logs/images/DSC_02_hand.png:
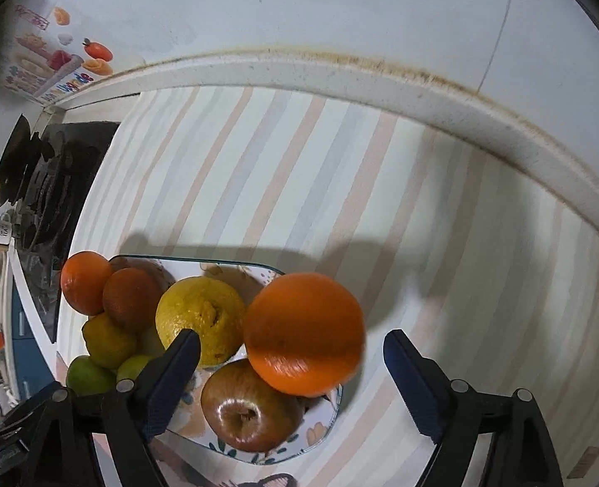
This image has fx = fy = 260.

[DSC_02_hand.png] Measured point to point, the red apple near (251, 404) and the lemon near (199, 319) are 0.056 m apart.
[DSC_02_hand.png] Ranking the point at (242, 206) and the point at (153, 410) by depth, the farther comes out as the point at (242, 206).
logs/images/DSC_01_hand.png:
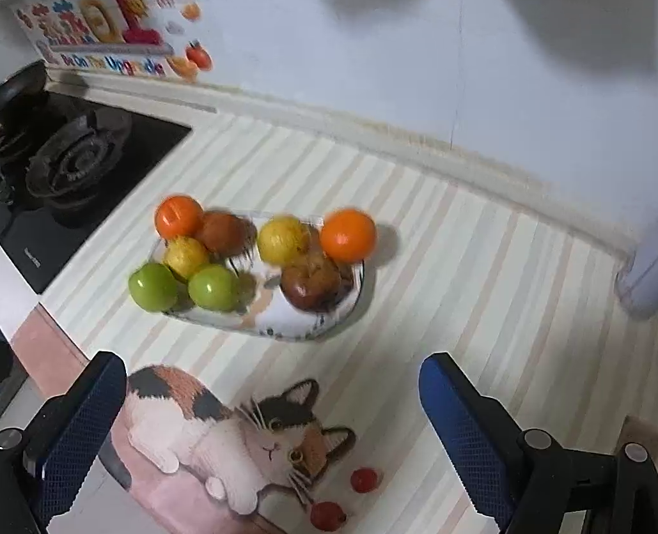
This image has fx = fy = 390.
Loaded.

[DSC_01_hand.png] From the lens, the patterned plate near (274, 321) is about 0.436 m away.
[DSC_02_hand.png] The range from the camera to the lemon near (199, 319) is 0.134 m.
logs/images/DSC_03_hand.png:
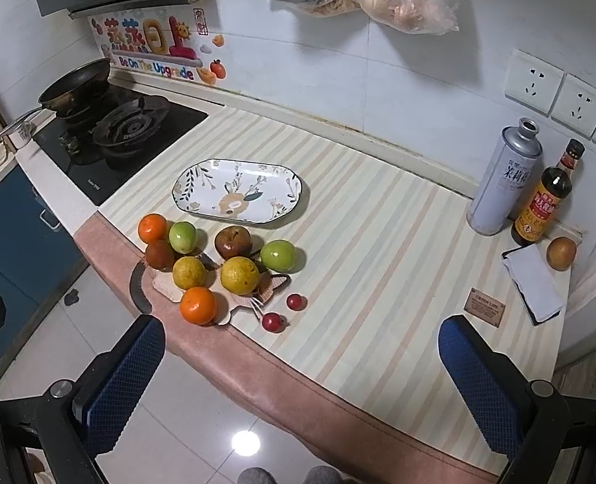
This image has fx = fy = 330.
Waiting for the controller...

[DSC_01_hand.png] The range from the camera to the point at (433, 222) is 0.498 m.
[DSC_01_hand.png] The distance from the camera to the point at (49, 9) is 0.635 m.
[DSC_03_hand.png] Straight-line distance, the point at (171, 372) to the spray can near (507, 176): 1.318 m.
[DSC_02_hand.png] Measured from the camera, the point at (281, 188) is 0.204 m away.
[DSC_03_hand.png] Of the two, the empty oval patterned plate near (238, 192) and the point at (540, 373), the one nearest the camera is the point at (540, 373).
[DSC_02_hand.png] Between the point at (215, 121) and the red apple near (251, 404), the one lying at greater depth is the point at (215, 121).
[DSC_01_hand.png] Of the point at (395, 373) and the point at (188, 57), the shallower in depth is the point at (395, 373).
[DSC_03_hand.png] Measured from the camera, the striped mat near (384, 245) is 0.588 m away.
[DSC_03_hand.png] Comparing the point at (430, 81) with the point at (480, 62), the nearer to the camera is the point at (480, 62).
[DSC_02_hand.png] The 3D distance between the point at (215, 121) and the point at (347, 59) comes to 0.147 m.
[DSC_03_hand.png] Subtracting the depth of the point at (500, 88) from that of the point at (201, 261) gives 0.160 m.
